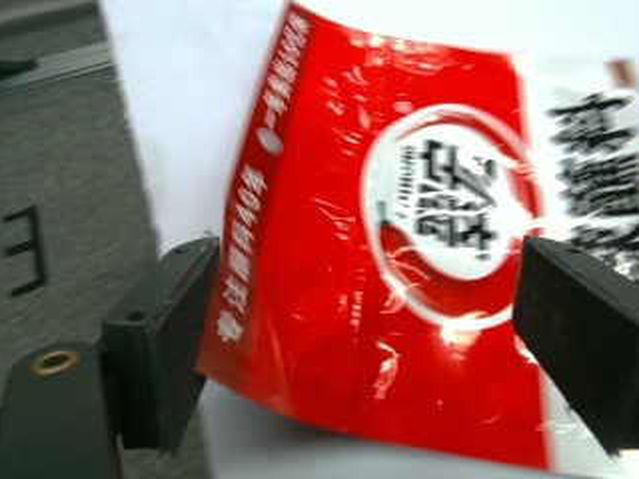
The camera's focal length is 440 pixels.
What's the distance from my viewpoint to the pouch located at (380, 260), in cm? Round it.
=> I'd estimate 14 centimetres.
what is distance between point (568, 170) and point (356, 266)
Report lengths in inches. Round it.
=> They're about 3 inches apart.
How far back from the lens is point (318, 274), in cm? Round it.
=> 13 centimetres or so.
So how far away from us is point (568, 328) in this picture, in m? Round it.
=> Close to 0.08 metres.
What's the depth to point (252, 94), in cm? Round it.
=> I'd say 19 centimetres.
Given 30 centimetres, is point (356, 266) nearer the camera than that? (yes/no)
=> yes
